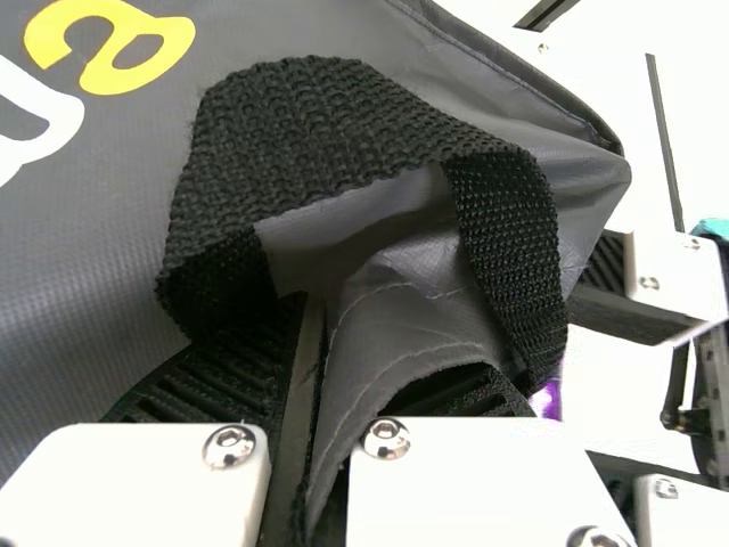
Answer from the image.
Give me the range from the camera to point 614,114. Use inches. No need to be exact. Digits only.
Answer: 19
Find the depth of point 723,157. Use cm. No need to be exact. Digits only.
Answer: 54
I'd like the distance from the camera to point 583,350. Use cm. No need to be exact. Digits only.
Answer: 42
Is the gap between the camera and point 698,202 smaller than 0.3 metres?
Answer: Nope
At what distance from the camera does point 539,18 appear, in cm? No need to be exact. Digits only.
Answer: 43
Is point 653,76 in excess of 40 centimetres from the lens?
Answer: Yep
